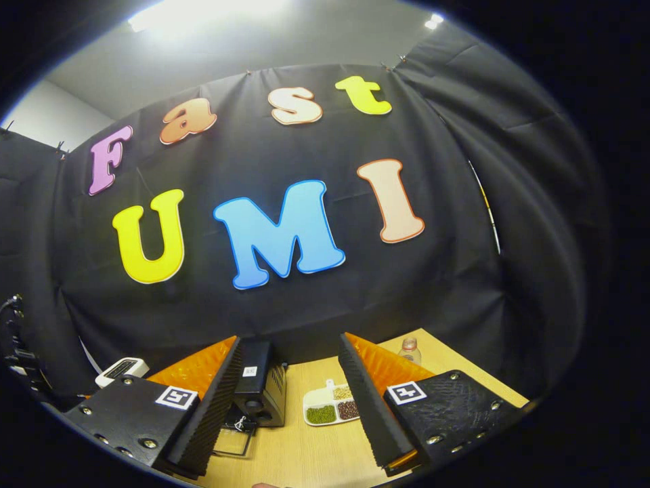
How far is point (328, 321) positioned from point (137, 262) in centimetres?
65.9

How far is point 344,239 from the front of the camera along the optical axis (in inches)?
25.51

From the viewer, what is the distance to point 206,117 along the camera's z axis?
562 millimetres

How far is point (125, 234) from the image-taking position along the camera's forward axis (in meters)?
0.484

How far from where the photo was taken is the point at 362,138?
667mm

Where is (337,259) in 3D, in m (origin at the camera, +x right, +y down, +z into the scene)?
(0.038, 0.051, 0.642)

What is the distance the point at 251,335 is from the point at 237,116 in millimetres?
838

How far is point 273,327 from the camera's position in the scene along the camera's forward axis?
60.9 cm

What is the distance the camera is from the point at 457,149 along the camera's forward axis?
0.694 meters

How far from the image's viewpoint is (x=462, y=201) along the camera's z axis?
69.8 centimetres

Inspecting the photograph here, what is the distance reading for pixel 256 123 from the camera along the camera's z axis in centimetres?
60.1

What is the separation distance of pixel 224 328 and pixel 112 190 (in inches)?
27.65

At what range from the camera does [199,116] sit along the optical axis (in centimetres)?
55.6

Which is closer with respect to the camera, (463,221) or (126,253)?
(126,253)

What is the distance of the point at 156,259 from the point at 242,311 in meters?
0.331

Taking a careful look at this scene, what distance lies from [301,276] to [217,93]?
2.791ft

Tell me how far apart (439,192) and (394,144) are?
0.815 ft

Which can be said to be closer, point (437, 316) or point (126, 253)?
point (126, 253)

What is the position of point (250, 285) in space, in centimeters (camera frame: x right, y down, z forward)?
(-21.4, 13.9, 59.5)

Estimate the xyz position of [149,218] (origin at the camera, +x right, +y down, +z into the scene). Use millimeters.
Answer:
(-546, -98, 518)
